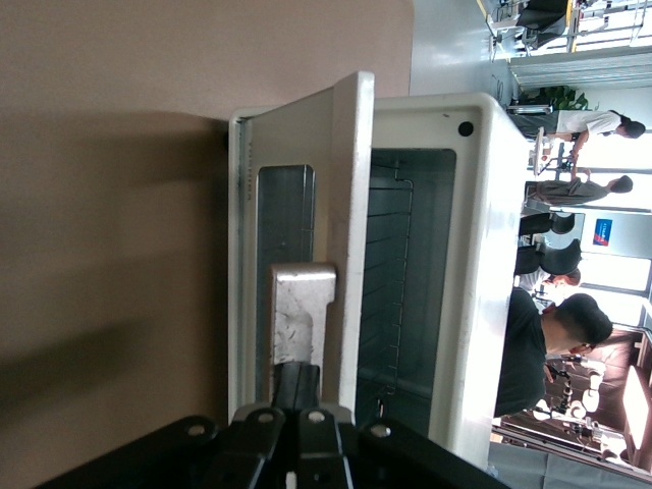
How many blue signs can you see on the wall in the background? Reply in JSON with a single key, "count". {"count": 1}
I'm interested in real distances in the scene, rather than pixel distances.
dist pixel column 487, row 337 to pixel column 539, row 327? Approximately 134.4cm
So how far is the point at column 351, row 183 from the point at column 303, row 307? Approximately 5.2cm
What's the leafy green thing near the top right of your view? It's a plant.
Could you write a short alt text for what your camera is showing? A sideways view of a black gripper at a partly open, white, oven-like appliance, with people in a bright room behind it.
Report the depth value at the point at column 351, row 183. Approximately 15.5cm
